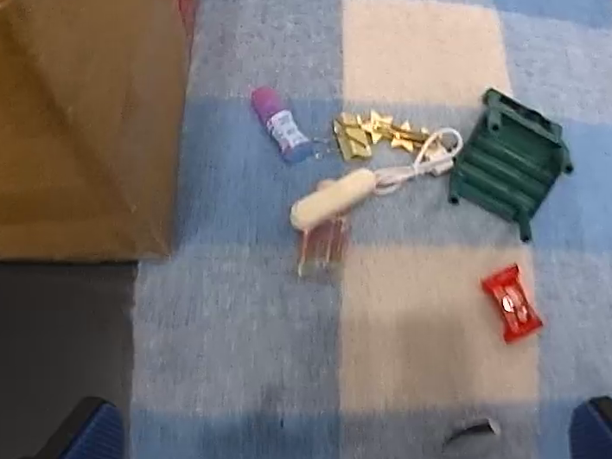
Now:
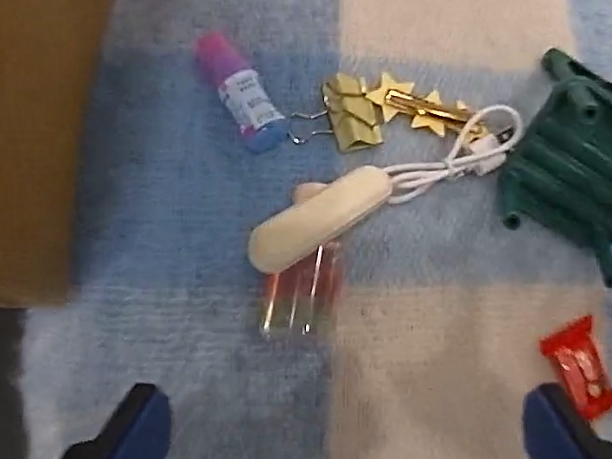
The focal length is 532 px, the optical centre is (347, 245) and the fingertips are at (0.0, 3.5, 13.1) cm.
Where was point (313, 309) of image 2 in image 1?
[329, 260]
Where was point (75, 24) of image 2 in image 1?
[172, 83]
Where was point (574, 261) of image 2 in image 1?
[506, 231]
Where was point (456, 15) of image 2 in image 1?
[422, 68]
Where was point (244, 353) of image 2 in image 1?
[285, 288]
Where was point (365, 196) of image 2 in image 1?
[359, 188]
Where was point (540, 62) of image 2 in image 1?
[481, 98]
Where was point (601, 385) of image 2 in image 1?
[527, 313]
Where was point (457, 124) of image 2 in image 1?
[420, 142]
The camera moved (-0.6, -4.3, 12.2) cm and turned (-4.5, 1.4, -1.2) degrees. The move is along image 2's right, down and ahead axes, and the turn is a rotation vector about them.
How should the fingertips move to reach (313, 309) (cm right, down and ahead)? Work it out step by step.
In image 1: (329, 260)
Lens distortion: small
Corrected for the turn = (329, 260) rotated by (4.5, -1.4, 1.2) degrees = (316, 218)
Shift in y = 218 - 309 = -91 px
Pixels from centre = 218 - 245 = -27 px
Depth = (focal length · move down - pixels from centre · move ahead) / shift = (532 · (-4.3) - (-27) · 12.2) / (-91) = (-2287.6 - (-329.4)) / (-91) = -1958.2 / (-91) = 21.5 cm
Right of the camera = (x - centre x) · depth / focal length = (313 - 347) · 21.5 / 532 = -1.4 cm
Down from the camera = (y - centre y) · depth / focal length = (309 - 245) · 21.5 / 532 = 2.6 cm
From the fingertips = (right, down, depth) - fingertips = (-1.4, 2.6, 21.5) - (0.0, 3.5, 13.1) = (-1.4, -0.9, 8.4) cm
Between the fingers? no
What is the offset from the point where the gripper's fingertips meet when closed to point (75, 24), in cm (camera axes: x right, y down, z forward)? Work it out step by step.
In image 1: (172, 83)
Lens distortion: too large to triangulate
Estimated depth ≈ 17.6 cm
Right of the camera ≈ -10.7 cm
Down from the camera ≈ -8.7 cm
From the fingertips = (right, down, depth) - fingertips = (-10.7, -8.7, 17.6) - (0.0, 3.5, 13.1) = (-10.7, -12.2, 4.5) cm
Between the fingers? no
